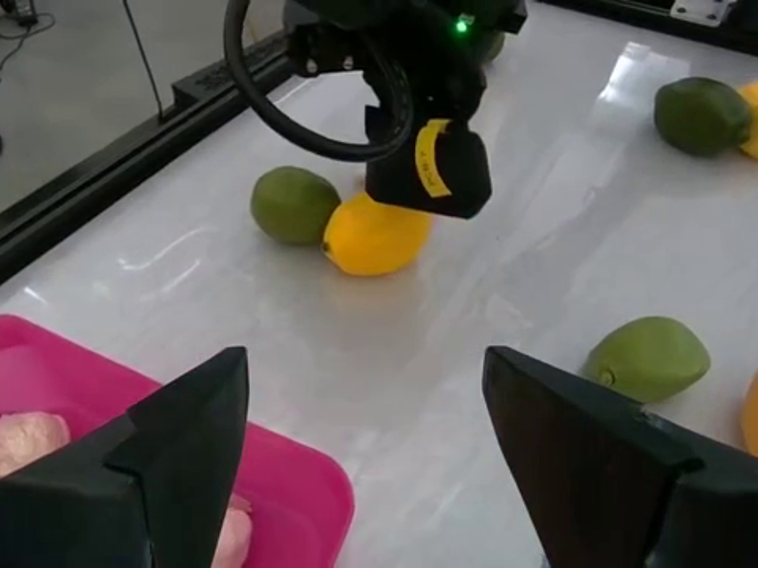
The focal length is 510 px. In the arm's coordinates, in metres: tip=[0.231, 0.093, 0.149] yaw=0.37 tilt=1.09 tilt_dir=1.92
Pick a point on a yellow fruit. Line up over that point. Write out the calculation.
Yellow fruit: pixel (375, 231)
Where the gripper would land: (335, 539)
Error right in the picture ≈ 0.028 m
Error up in the picture ≈ 0.174 m
Picture right, in the arm's axes = (cos(yaw), sin(yaw)) = (cos(0.37), sin(0.37)) = (0.932, 0.362)
Picture up, in the arm's axes = (-sin(yaw), cos(yaw)) = (-0.362, 0.932)
Move = error right × picture right + error up × picture up = 0.028 × (0.932, 0.362) + 0.174 × (-0.362, 0.932) = (-0.037, 0.172) m
Goal = tip + move = (0.231, 0.093) + (-0.037, 0.172) = (0.194, 0.265) m
Length of the move = √((-0.037)² + 0.172²) = 0.176 m
Lined up before moving (within 0.02 m)? 0.176 ≥ 0.02, so no
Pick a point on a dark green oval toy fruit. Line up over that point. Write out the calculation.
Dark green oval toy fruit: pixel (701, 109)
Where the gripper would land: (335, 539)
Error right in the picture ≈ 0.294 m
Error up in the picture ≈ 0.312 m
Picture right, in the arm's axes = (cos(yaw), sin(yaw)) = (cos(0.37), sin(0.37)) = (0.932, 0.362)
Picture up, in the arm's axes = (-sin(yaw), cos(yaw)) = (-0.362, 0.932)
Move = error right × picture right + error up × picture up = 0.294 × (0.932, 0.362) + 0.312 × (-0.362, 0.932) = (0.161, 0.397) m
Goal = tip + move = (0.231, 0.093) + (0.161, 0.397) = (0.392, 0.490) m
Length of the move = √(0.161² + 0.397²) = 0.428 m
Lined up before moving (within 0.02 m)? 0.428 ≥ 0.02, so no
